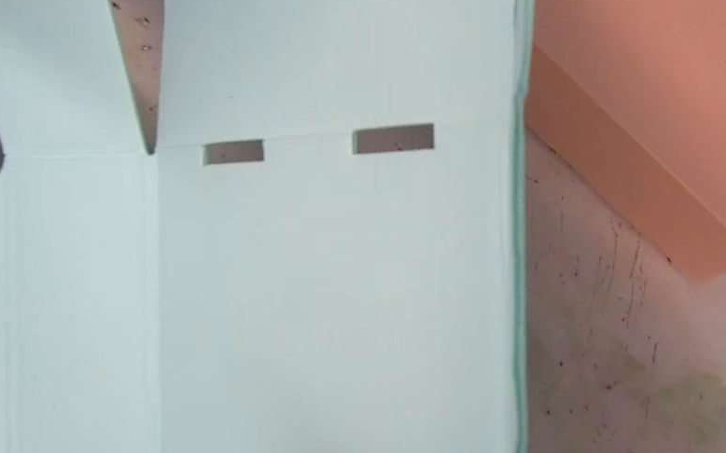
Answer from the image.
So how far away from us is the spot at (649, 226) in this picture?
265 millimetres
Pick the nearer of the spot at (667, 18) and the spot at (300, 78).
the spot at (300, 78)
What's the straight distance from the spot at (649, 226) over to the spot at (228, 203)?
194 millimetres
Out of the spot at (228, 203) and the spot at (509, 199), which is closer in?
the spot at (509, 199)
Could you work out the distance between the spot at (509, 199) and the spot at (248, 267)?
63 millimetres
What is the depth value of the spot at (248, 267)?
148 millimetres
